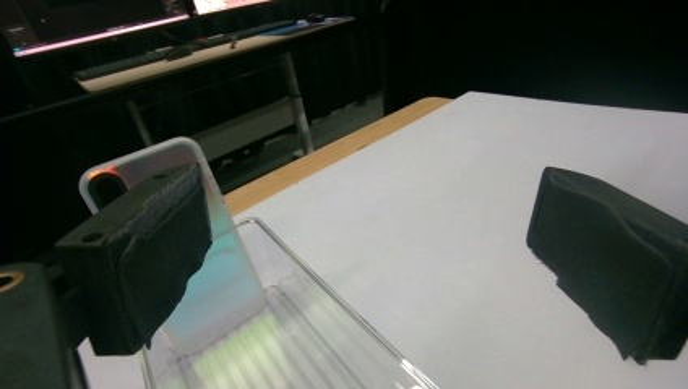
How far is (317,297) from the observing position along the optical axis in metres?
0.292

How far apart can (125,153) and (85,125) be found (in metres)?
0.167

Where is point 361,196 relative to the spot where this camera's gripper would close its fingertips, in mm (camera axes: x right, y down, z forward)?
(10, 0, 300)

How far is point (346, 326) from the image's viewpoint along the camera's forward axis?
0.263 metres

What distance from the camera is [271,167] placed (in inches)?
80.20

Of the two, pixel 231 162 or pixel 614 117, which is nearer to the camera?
pixel 614 117

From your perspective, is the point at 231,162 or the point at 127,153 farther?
the point at 231,162

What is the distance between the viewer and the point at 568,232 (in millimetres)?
80

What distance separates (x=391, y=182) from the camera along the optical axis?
42.9cm

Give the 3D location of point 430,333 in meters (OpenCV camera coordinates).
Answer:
(0.061, 0.097, 0.245)

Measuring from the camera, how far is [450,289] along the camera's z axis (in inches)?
10.85

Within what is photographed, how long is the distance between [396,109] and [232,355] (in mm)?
1466

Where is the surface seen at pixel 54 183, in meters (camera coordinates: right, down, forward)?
(-1.082, -0.041, 1.304)

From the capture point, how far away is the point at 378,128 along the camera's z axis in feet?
2.043

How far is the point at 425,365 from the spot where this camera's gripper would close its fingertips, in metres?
0.164

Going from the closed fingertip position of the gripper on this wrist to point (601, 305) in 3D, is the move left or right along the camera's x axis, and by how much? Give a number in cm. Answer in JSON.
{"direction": "right", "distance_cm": 4.4}

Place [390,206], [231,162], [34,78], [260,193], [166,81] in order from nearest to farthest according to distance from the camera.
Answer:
[390,206]
[260,193]
[166,81]
[34,78]
[231,162]

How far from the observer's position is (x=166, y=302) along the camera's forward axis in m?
0.074

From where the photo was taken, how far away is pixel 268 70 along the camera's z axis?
1.864m

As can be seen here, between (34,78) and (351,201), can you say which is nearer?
(351,201)

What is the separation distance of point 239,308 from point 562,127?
47.0 centimetres

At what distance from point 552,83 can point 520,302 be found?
0.856 meters

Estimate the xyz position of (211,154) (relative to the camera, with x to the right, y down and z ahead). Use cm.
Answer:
(-65.2, -19.8, 173.3)

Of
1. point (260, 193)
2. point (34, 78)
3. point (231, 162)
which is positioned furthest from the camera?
point (231, 162)

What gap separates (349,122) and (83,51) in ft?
4.992

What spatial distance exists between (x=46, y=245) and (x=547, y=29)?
195.0 cm

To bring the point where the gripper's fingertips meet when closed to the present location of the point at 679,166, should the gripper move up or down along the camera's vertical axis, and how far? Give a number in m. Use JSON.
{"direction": "up", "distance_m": 0.032}
